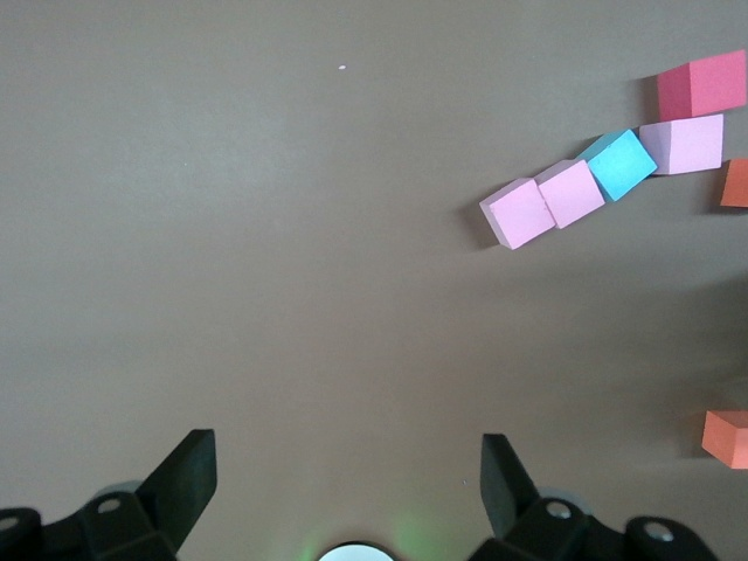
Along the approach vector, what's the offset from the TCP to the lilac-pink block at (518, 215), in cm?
38.6
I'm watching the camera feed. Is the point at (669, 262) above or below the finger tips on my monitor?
above
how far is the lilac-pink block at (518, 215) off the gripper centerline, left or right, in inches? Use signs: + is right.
7.0
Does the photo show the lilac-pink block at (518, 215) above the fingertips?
yes
